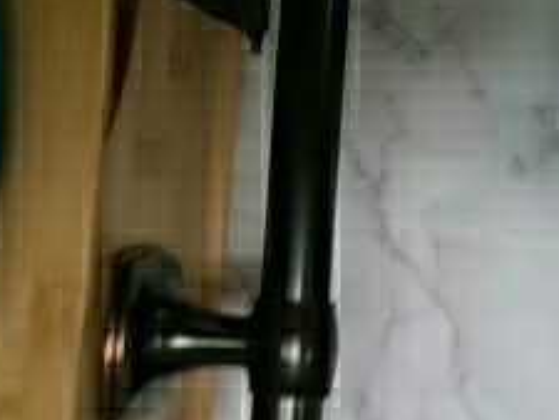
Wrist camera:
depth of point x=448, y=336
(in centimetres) I'd say 30.1 cm.
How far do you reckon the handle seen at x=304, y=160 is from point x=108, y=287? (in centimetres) About 6.7 cm, straight-line.
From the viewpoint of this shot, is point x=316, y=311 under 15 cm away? no
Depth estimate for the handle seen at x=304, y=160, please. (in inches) Estimated at 8.9 in.
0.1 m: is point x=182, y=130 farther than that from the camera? yes
